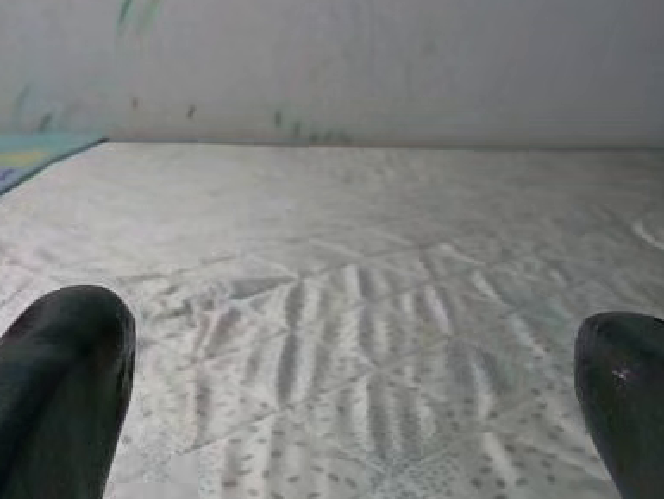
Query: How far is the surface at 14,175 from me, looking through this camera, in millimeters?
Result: 1140 millimeters.
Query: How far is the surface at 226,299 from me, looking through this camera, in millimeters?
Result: 669 millimeters.
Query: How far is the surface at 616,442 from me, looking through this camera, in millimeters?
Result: 90 millimeters.
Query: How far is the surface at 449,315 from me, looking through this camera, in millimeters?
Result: 646 millimeters.
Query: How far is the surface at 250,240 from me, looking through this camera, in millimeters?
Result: 842 millimeters.
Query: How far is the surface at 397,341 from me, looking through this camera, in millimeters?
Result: 589 millimeters.
